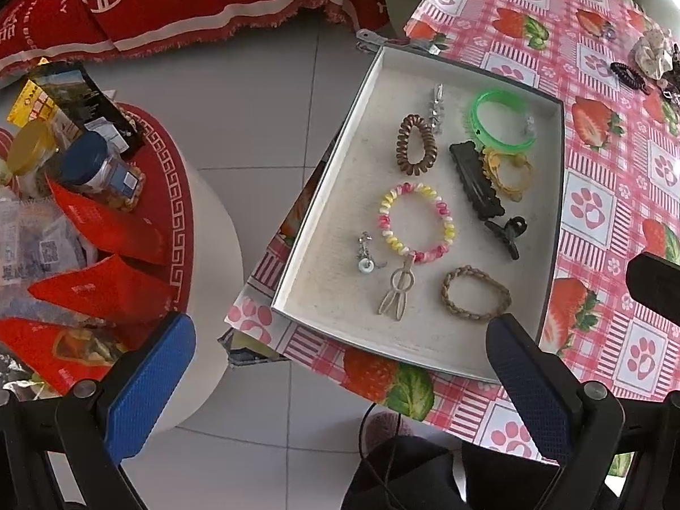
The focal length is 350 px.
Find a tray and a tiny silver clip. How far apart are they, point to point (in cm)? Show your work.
Tray: at (324, 293), depth ~ 28.6 cm
Tiny silver clip: at (396, 296), depth ~ 27.9 cm
Offset across the image ~ 6.0 cm
Depth offset = 28.6 - 27.9 = 0.7 cm
Distance = sqrt(offset across the image**2 + depth offset**2) = sqrt(6.0**2 + 0.7**2) = 6.0 cm
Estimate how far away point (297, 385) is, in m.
0.76
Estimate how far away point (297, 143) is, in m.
0.97
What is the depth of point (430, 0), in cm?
40.5
